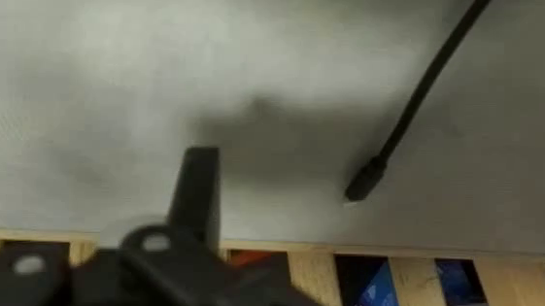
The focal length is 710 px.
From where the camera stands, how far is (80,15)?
0.613 ft

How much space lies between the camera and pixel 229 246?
28.0 centimetres

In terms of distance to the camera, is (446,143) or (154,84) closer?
(154,84)

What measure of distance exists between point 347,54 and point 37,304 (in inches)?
5.28

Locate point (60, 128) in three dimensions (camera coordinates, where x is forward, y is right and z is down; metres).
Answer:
(0.217, -0.064, -0.008)

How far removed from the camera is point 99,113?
21.5cm

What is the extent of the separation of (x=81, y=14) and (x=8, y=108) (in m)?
0.041

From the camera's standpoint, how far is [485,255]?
31.2 cm

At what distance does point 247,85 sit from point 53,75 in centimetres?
5.6

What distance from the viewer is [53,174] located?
23.2 cm

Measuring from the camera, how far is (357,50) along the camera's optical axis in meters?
0.212

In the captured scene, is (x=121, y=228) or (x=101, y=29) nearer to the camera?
(x=101, y=29)

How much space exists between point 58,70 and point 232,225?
0.316 ft

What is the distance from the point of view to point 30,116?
0.693 ft

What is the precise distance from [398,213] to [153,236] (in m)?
0.175

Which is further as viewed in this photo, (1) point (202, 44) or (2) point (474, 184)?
(2) point (474, 184)

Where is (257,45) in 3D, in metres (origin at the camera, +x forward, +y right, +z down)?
(0.204, -0.004, -0.031)

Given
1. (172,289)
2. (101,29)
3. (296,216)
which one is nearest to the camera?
(172,289)

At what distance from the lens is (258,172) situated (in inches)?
9.76

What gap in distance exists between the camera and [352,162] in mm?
251

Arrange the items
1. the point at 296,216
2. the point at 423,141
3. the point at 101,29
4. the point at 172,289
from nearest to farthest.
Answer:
the point at 172,289 < the point at 101,29 < the point at 423,141 < the point at 296,216

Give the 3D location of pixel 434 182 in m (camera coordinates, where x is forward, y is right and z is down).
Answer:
(0.267, 0.061, 0.011)

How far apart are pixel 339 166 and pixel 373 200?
0.026m
